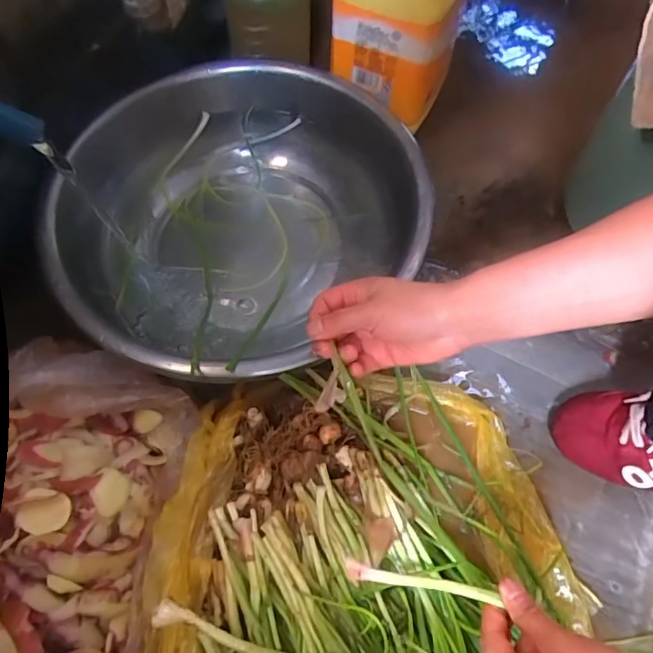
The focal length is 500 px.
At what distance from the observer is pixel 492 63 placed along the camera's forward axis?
1056mm

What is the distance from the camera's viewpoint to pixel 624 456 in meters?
0.470

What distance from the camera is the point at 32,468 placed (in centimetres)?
40.7

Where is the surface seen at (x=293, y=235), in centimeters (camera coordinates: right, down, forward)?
(-3.9, -10.5, 57.6)

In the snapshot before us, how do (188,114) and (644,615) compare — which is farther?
(188,114)

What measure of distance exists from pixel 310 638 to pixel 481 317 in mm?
262

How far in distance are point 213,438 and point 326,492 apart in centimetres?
11.4

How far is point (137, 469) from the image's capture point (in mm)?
447

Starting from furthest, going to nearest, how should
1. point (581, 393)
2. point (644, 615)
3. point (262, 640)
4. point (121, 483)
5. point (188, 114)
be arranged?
point (188, 114)
point (581, 393)
point (644, 615)
point (121, 483)
point (262, 640)

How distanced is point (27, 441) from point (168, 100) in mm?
397

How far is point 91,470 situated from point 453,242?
1.559 ft

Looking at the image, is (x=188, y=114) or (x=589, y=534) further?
(x=188, y=114)

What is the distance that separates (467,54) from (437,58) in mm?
546

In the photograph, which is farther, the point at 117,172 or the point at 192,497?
the point at 117,172

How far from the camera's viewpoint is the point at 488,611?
34.5 cm

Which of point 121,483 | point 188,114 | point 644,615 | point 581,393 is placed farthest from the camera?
point 188,114

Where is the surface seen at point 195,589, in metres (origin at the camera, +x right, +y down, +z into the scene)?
(-0.106, 0.213, 0.404)

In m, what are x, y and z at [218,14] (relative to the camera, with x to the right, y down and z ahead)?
(-0.135, -0.389, 0.624)

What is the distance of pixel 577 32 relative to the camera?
1076 mm

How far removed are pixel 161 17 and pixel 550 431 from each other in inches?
23.68

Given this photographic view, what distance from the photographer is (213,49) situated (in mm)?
618

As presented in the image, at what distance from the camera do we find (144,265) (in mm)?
524

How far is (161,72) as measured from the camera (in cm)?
56.6
